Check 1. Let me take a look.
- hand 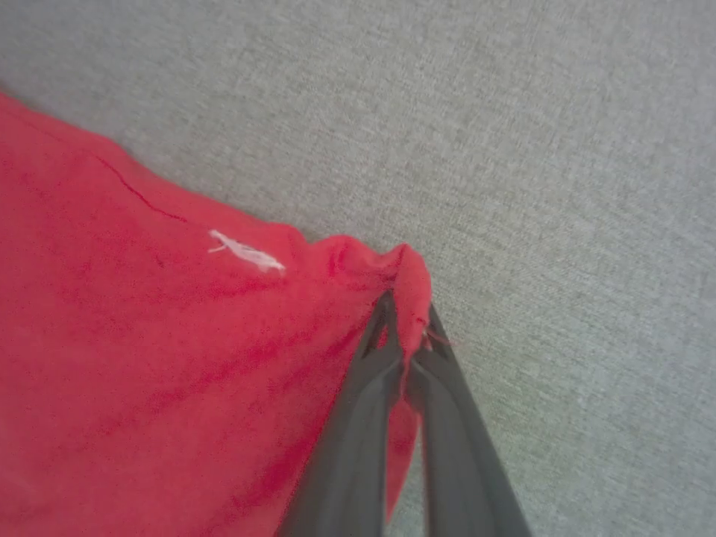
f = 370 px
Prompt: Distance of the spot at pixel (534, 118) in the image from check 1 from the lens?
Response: ~5.0 inches

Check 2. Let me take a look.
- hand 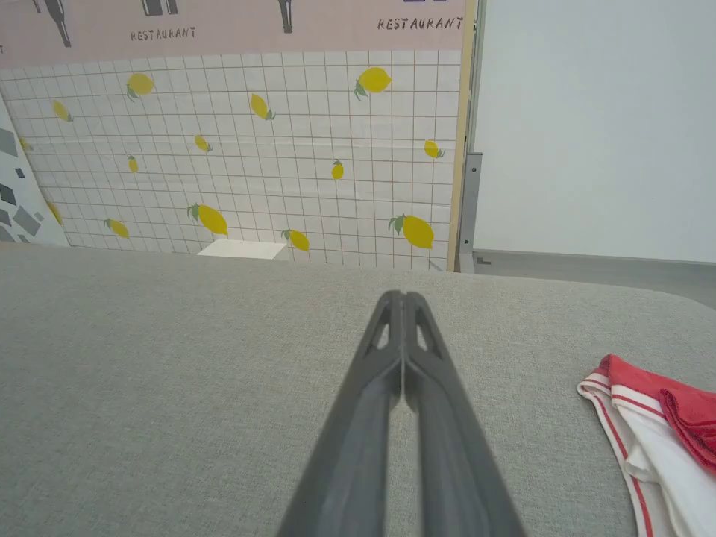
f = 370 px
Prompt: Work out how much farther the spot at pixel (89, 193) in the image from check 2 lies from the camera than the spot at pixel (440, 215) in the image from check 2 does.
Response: ~9.7 inches

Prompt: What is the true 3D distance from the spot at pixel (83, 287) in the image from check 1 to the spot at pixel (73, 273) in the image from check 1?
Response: ~0.2 inches

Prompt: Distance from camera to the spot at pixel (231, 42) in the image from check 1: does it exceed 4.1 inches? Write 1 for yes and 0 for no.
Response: 1

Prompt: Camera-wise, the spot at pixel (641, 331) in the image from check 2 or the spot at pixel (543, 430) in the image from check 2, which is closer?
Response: the spot at pixel (543, 430) in the image from check 2

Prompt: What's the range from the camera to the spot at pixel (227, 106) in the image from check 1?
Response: ~5.2 inches

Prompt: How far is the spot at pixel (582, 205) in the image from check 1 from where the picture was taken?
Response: ~4.8 inches

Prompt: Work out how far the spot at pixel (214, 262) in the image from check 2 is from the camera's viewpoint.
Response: ~20.3 inches

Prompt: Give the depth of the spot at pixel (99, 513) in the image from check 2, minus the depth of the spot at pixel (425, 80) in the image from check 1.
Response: 3.8 inches

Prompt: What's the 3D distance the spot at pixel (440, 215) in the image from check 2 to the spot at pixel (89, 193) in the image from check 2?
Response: ~42.4 inches

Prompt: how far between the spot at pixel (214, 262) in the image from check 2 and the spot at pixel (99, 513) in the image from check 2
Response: ~13.0 inches

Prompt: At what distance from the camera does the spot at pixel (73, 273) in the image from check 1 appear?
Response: ~4.7 inches

